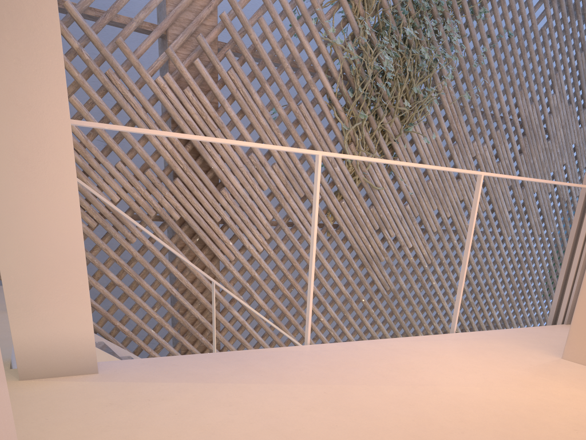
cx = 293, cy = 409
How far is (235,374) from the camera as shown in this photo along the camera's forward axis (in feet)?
3.45

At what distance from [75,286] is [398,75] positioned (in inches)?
106

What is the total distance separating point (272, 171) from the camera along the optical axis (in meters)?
2.51

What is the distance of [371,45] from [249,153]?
0.96 metres

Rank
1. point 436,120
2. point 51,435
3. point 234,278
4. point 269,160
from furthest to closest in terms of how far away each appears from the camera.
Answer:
point 436,120
point 269,160
point 234,278
point 51,435

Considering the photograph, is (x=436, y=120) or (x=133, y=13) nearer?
(x=133, y=13)

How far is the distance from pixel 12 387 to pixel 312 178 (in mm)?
3880

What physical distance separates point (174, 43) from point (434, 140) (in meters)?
1.72

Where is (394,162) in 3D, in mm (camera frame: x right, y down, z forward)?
(271, -661, 1263)

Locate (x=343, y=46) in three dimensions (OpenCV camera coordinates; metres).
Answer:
(0.26, -1.90, 2.47)

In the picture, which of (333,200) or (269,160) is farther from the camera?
(269,160)

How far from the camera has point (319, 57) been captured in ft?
12.6

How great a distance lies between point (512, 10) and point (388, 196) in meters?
1.47

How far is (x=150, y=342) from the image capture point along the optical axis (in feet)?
13.2

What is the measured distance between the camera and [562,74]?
349 centimetres

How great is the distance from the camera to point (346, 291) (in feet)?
10.1

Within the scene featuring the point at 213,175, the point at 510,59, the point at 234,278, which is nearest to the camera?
the point at 213,175

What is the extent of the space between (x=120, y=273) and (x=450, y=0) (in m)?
2.52

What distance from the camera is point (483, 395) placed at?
1.01m

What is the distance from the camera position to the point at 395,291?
3.31 meters

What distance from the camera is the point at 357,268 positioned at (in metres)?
3.05

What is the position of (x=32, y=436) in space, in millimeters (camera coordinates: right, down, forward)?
(-399, 42, 723)

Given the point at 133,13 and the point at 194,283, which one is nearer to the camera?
the point at 194,283
